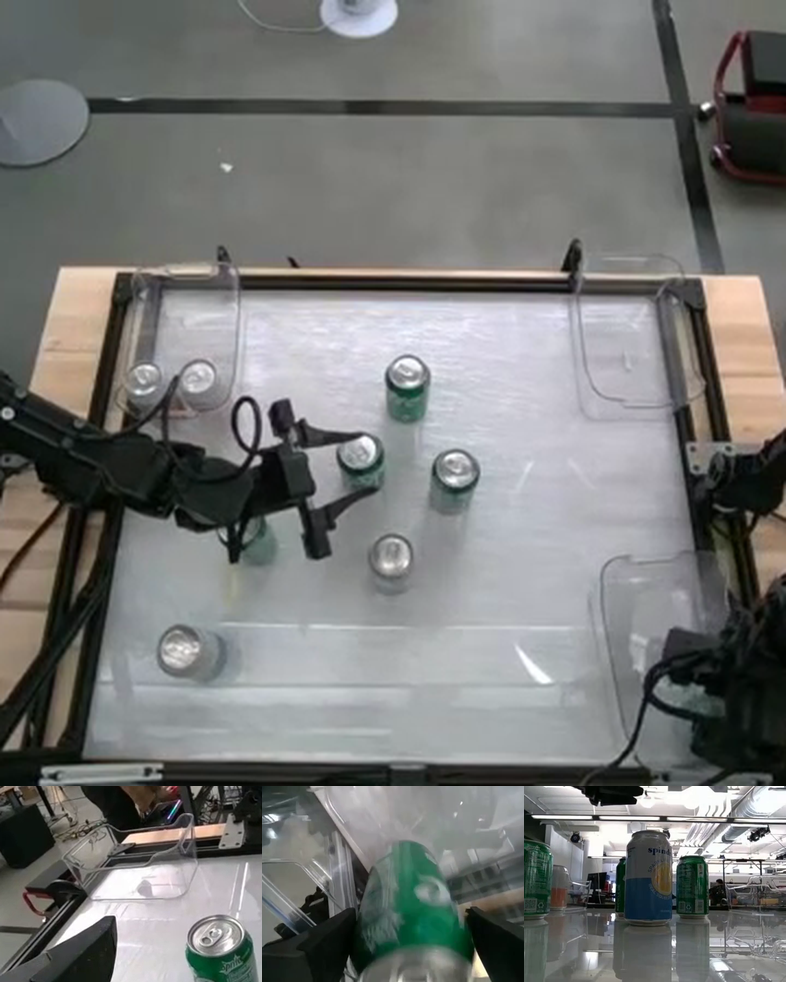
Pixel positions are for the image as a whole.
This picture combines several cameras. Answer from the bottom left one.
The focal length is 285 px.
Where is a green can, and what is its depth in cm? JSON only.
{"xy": [223, 972], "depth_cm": 25.0}
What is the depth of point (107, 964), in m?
0.09
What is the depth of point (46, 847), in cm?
393.4
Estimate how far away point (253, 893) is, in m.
0.51
